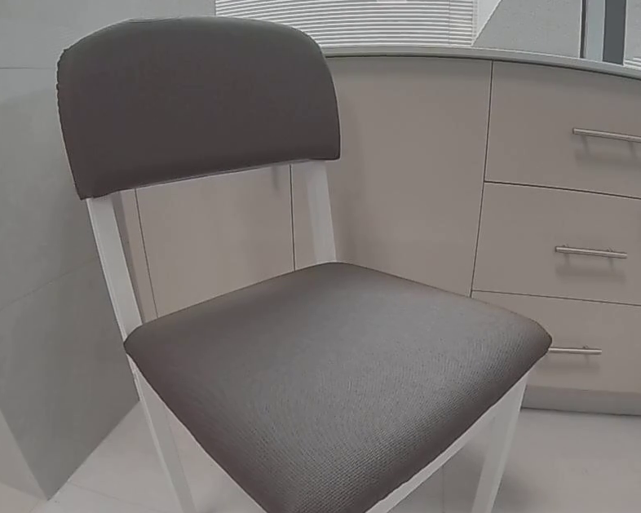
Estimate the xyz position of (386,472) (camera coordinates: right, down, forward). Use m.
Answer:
(0.045, 0.147, 0.263)

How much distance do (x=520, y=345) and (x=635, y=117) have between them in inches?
22.53

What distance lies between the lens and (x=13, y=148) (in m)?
0.643

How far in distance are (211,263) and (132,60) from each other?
572 mm

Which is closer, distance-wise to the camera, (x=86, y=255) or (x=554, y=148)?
(x=554, y=148)

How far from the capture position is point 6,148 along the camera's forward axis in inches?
24.71

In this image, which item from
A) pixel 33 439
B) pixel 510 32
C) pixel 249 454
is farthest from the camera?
pixel 510 32

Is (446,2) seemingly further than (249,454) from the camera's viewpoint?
Yes

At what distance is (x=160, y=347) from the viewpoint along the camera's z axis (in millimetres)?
433

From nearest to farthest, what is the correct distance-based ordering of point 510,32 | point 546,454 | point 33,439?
1. point 33,439
2. point 546,454
3. point 510,32

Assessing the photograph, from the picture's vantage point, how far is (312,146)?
24.60 inches

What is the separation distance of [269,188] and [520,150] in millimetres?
494

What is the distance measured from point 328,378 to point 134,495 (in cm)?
64.2

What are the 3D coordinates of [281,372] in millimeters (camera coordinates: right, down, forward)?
(-36, 104, 372)

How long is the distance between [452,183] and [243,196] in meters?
0.423

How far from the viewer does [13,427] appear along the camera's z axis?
2.068 ft

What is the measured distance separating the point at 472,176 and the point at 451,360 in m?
0.496

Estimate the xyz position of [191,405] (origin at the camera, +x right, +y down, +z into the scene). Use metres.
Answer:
(-0.113, 0.127, 0.341)

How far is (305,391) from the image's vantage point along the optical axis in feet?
1.122

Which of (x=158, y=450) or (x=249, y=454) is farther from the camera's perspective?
(x=158, y=450)

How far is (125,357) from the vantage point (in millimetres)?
975

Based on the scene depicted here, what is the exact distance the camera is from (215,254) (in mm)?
946

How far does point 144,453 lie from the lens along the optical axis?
2.759ft
